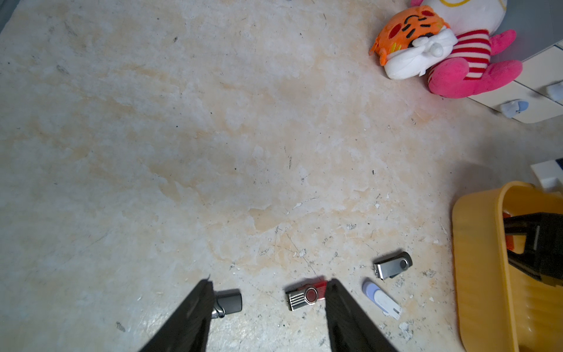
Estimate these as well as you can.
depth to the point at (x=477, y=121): 36.7 centimetres.
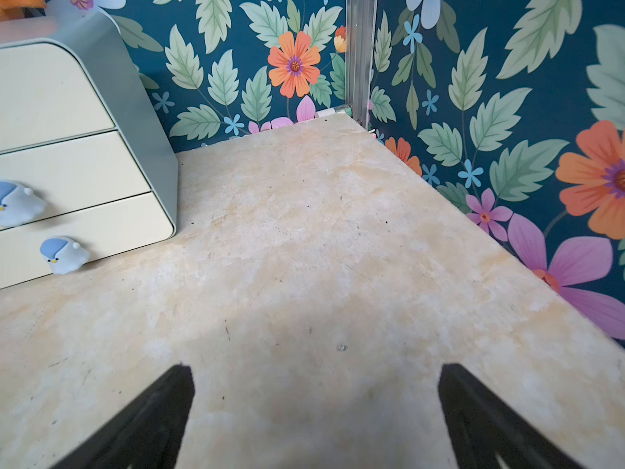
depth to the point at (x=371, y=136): 41.4 centimetres.
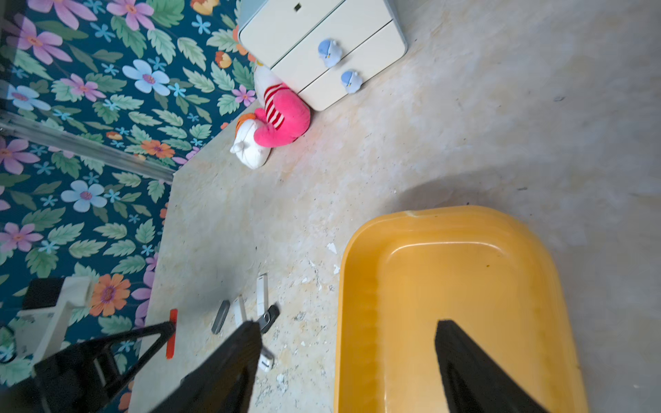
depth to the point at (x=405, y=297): 24.7 centimetres.
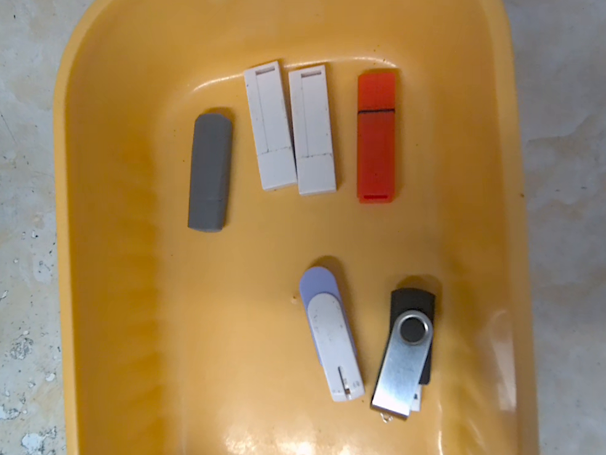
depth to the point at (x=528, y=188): 20.0 centimetres.
